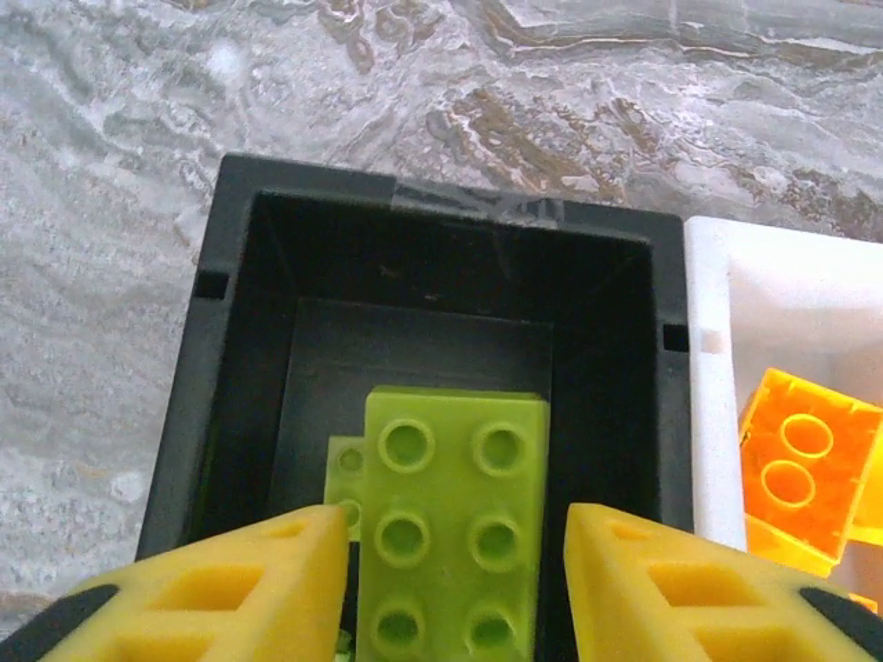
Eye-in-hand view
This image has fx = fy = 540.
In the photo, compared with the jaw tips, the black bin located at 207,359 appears higher.
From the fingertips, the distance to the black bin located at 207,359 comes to 7 cm.
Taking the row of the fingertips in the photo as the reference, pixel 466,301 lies above it.
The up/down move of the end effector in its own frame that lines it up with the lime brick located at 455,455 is 1 cm up.
